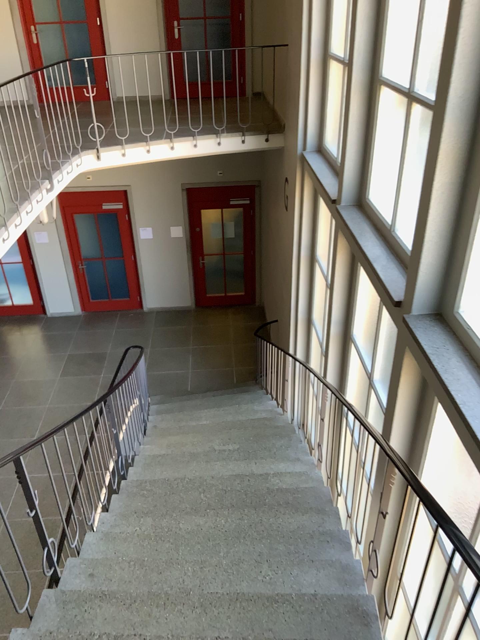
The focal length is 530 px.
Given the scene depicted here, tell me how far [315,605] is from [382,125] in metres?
2.96

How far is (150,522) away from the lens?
3.50 meters

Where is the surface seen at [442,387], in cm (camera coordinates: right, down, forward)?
(88, 32, 230)

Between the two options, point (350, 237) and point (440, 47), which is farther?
point (350, 237)

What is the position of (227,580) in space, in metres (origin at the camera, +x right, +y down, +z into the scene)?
(-0.06, 1.40, 2.80)

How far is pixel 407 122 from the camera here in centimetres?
316

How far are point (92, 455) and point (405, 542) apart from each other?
82.9 inches

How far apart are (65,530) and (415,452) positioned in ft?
6.54

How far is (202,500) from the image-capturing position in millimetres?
3854

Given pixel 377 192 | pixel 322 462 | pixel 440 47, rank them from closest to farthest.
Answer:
pixel 440 47 < pixel 377 192 < pixel 322 462

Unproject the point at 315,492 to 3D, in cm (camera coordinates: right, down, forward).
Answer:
(56, 133, 395)

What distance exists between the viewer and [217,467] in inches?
177

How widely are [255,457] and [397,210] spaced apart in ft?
8.25

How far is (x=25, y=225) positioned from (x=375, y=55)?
2.99 meters

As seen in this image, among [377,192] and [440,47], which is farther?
[377,192]

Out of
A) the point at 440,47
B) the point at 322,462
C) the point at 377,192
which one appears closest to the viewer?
the point at 440,47

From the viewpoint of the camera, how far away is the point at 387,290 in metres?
3.05

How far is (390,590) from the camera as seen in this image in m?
2.43

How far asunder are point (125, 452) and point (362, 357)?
219cm

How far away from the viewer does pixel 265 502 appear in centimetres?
378

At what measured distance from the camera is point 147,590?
2.70 metres

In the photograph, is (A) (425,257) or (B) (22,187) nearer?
(A) (425,257)

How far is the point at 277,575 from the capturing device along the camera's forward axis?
112 inches
